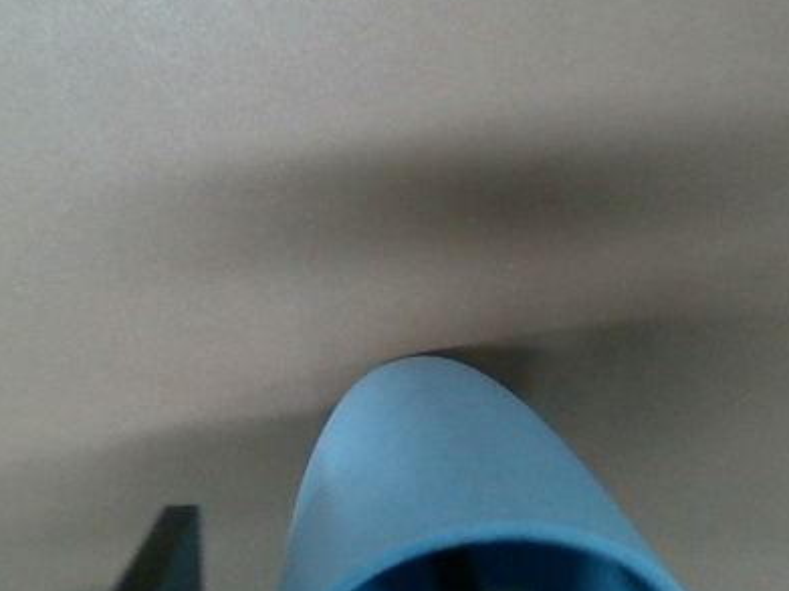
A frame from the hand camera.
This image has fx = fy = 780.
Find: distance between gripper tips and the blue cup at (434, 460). about 0.033 m
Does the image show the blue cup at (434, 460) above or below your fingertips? above
